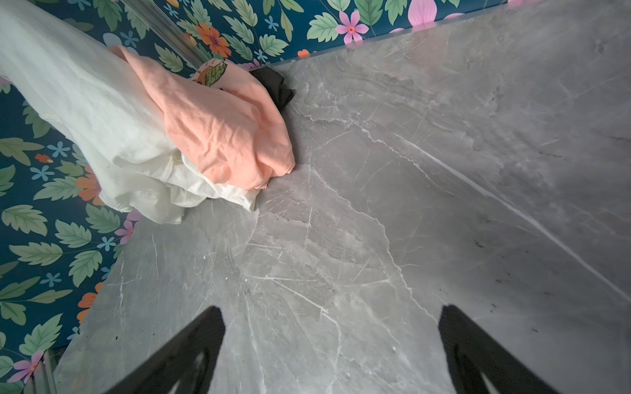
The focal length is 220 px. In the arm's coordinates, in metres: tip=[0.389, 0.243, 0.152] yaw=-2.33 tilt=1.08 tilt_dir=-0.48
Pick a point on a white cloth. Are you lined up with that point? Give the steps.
White cloth: at (82, 88)
Going straight down, the gripper lands at: (398, 324)
Offset right in the picture ≈ -0.278 m
Offset up in the picture ≈ 0.228 m
Picture right, in the arm's axes = (cos(yaw), sin(yaw)) = (cos(-2.33), sin(-2.33)) = (-0.688, -0.725)
Picture up, in the arm's axes = (-sin(yaw), cos(yaw)) = (0.725, -0.688)
Move = offset right × picture right + offset up × picture up = -0.278 × (-0.688, -0.725) + 0.228 × (0.725, -0.688) = (0.357, 0.045) m
Target = tip + move = (0.389, 0.243) + (0.357, 0.045) = (0.746, 0.288) m
Distance to move = √(0.357² + 0.045²) = 0.360 m
Lined up (within 0.02 m)? 0.360 ≥ 0.02, so no
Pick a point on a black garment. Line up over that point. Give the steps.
Black garment: at (281, 95)
Going straight down, the gripper lands at: (398, 324)
Offset right in the picture ≈ -0.147 m
Offset up in the picture ≈ 0.353 m
Picture right, in the arm's axes = (cos(yaw), sin(yaw)) = (cos(-2.33), sin(-2.33)) = (-0.688, -0.725)
Picture up, in the arm's axes = (-sin(yaw), cos(yaw)) = (0.725, -0.688)
Move = offset right × picture right + offset up × picture up = -0.147 × (-0.688, -0.725) + 0.353 × (0.725, -0.688) = (0.357, -0.136) m
Target = tip + move = (0.389, 0.243) + (0.357, -0.136) = (0.746, 0.107) m
Distance to move = √(0.357² + (-0.136)²) = 0.382 m
Already lined up (within 0.02 m)? 0.382 ≥ 0.02, so no
